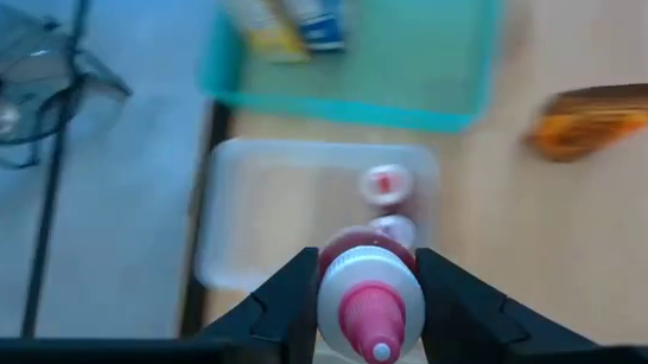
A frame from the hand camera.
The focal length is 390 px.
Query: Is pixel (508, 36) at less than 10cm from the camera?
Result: No
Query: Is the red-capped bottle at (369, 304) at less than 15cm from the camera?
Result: Yes
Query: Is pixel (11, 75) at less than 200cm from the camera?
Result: Yes
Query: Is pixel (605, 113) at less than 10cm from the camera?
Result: No
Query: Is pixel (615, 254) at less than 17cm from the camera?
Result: No
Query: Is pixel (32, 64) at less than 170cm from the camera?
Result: Yes
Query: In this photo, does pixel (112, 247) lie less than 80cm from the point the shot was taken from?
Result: No
